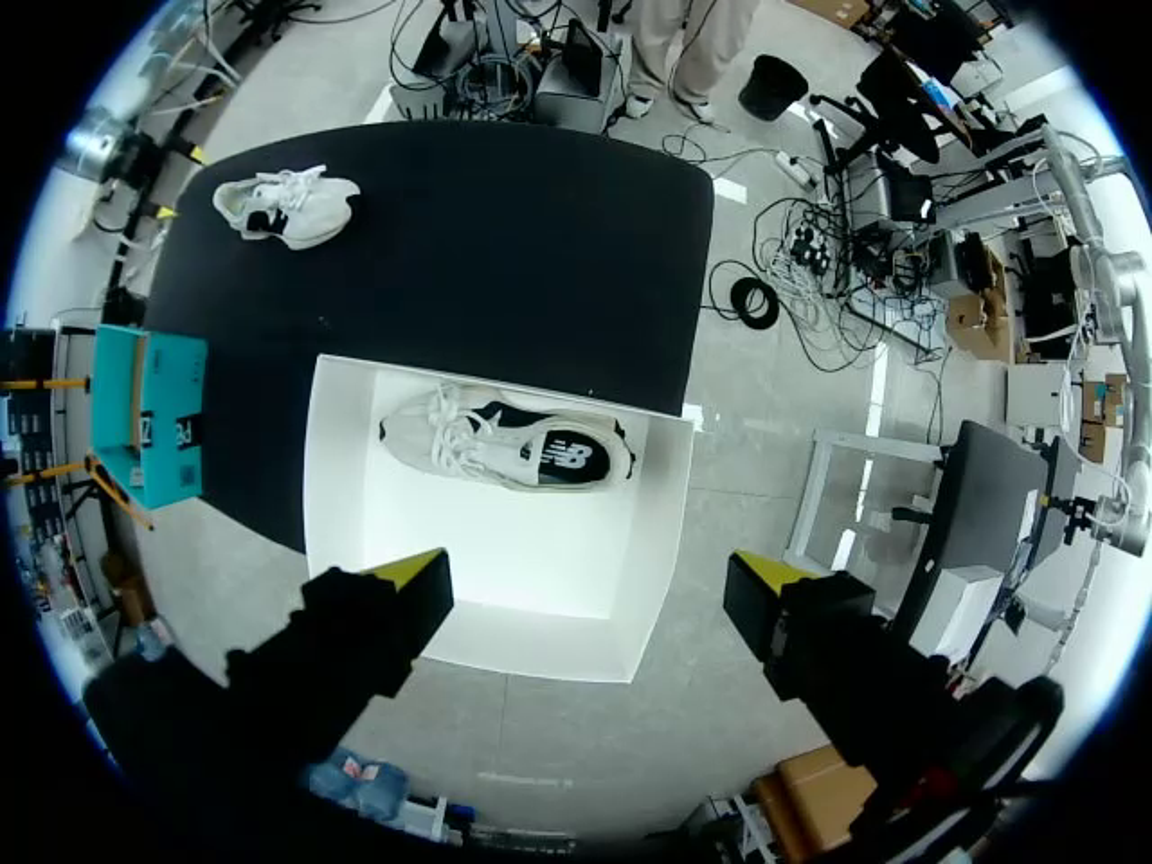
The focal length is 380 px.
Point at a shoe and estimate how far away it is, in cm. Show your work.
Position in the image: (458, 431)
Edges: (499, 483), (514, 405)
Size in the image = √((514 − 499)² + (483 − 405)²) = 79 px
Real size ≈ 8.4 cm
Distance from the camera = focal length × real size ÷ size in the image = 380 × 8.4 ÷ 79 = 40.4 cm
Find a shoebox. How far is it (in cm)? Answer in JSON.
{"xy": [562, 576], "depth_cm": 48.1}
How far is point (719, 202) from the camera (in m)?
1.224
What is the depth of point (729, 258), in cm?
124.4
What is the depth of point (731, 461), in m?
1.301
